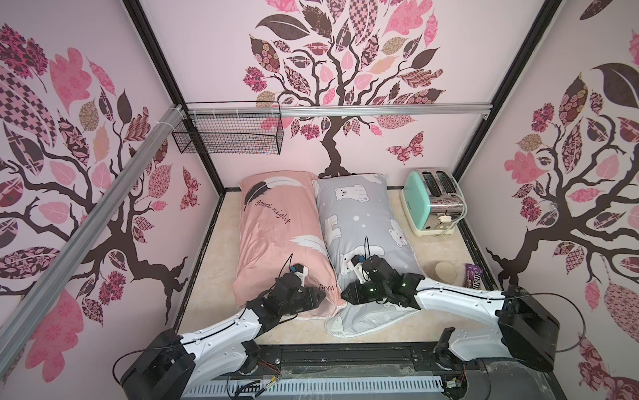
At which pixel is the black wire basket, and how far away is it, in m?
(247, 129), 0.980 m
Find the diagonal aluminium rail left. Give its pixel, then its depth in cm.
(173, 117), 84.6 cm
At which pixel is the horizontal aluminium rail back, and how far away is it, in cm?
(238, 110), 92.7 cm
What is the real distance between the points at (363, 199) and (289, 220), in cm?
30.7
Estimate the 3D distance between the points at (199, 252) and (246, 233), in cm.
29.9
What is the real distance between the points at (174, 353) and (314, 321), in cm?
45.9
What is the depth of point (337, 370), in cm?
73.7
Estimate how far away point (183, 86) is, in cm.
88.4
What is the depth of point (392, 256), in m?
0.827
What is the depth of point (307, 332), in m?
0.813
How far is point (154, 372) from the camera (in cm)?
43.5
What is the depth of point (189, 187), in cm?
100.7
